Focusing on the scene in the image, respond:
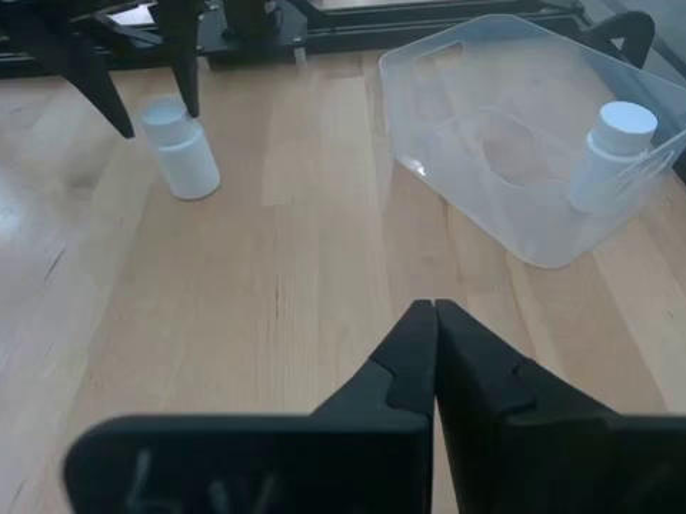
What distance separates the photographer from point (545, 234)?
0.290 m

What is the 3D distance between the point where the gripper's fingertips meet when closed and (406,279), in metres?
0.206

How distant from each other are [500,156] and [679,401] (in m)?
0.229

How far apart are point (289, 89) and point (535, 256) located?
0.320m

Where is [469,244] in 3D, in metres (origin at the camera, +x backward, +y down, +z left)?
(-0.326, -0.009, -0.090)

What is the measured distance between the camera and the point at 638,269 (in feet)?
0.970

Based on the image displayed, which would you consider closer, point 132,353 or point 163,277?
point 132,353

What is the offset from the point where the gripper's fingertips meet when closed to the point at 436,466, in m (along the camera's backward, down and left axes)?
(-0.122, 0.085, -0.026)

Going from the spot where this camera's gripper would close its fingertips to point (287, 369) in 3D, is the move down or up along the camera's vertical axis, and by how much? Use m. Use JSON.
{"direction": "down", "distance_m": 0.046}

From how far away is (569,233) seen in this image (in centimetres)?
28.8

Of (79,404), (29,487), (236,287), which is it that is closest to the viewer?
(29,487)

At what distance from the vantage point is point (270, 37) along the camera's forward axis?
525 mm

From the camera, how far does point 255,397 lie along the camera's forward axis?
268 mm

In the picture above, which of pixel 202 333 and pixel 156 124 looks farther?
pixel 156 124

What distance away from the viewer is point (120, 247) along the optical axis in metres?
0.362

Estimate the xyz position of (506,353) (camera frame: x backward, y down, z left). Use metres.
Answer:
(-0.077, 0.016, -0.028)

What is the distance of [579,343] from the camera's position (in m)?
0.265

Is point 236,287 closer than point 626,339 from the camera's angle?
No

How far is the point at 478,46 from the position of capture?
0.403 m

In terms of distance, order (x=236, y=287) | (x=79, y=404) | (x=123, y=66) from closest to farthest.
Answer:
(x=79, y=404) < (x=236, y=287) < (x=123, y=66)

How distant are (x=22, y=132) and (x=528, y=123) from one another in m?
0.486

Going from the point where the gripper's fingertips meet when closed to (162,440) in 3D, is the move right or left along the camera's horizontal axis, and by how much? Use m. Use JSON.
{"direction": "left", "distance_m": 0.034}

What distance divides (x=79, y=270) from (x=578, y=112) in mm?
405

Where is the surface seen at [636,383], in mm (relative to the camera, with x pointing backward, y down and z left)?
(-245, 71, -164)

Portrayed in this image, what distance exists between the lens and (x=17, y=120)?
0.504 metres

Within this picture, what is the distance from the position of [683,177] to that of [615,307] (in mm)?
152

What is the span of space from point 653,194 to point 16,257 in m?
0.485
